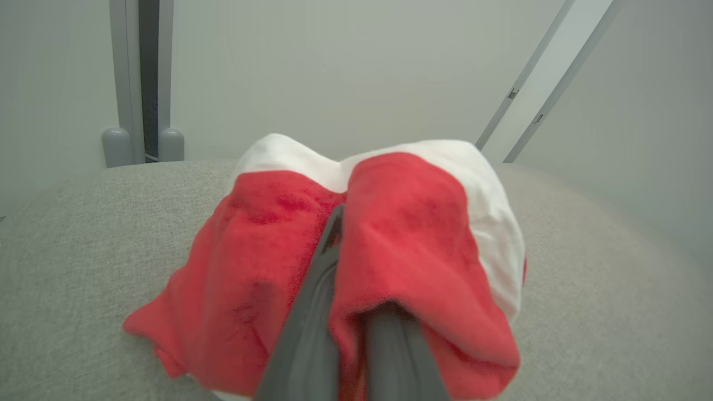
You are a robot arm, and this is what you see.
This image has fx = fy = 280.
Prompt: How much more distant from the viewpoint is the point at (518, 120) than the point at (331, 23)? Round it. Reply in plain English.
Response: From the viewpoint, the point at (518, 120) is farther than the point at (331, 23) by approximately 0.43 m.

Prompt: How much more distant from the viewpoint is the point at (245, 68) than the point at (194, 209)? Round it. Reply in plain English.
Response: From the viewpoint, the point at (245, 68) is farther than the point at (194, 209) by approximately 0.26 m.

Prompt: How far away does the point at (373, 83) sit from the point where this was shot? Round it. Reply in plain English.
Response: Measured from the camera, the point at (373, 83) is 0.65 m away.

